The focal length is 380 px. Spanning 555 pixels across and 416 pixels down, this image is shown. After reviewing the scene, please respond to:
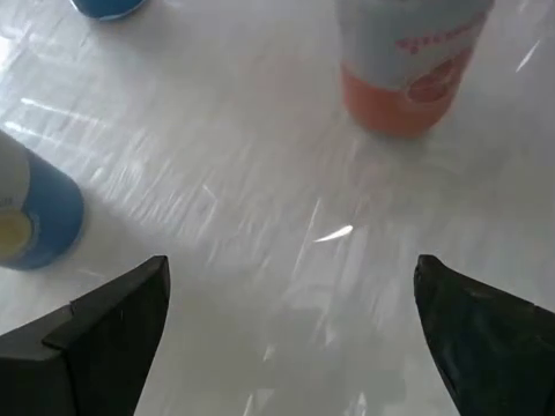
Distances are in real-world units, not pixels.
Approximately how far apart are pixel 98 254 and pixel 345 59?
0.184m

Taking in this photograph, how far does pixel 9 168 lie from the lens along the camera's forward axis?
0.538 feet

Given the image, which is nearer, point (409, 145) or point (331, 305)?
point (331, 305)

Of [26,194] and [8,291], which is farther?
[8,291]

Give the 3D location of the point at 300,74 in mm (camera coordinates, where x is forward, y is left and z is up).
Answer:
(261, -15, 92)

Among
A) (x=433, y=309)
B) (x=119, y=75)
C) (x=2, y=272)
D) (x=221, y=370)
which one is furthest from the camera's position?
(x=119, y=75)

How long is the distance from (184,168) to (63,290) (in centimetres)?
10.7

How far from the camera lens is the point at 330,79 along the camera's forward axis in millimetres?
258

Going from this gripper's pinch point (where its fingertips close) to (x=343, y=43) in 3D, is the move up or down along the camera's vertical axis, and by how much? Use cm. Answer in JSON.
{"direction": "up", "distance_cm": 9.9}

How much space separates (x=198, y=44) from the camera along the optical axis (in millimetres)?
274

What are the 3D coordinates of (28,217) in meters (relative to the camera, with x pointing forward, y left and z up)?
(0.180, 0.124, -0.005)

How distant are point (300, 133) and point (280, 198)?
4.6 centimetres

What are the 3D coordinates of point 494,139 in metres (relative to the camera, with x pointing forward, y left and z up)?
(0.238, -0.134, 0.043)

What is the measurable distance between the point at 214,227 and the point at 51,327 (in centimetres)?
16.8

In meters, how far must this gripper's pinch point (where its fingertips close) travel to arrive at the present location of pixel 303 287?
0.111

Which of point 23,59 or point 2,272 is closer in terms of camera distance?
point 2,272

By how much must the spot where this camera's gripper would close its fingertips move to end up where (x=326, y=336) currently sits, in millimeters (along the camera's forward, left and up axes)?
(99, -22, -51)

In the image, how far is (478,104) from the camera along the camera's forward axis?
0.807 feet

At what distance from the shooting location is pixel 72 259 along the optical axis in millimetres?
230

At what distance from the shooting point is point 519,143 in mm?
236

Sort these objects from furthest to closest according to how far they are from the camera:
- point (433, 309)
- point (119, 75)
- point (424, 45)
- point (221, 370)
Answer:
point (119, 75) > point (221, 370) > point (424, 45) > point (433, 309)

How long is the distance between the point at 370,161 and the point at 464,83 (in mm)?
84

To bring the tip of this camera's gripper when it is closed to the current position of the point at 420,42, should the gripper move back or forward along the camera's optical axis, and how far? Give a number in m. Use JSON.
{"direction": "forward", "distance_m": 0.047}

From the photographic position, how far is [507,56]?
256 mm

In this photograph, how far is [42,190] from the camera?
187 millimetres

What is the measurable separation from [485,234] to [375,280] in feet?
0.228

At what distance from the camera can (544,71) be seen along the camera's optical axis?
0.250m
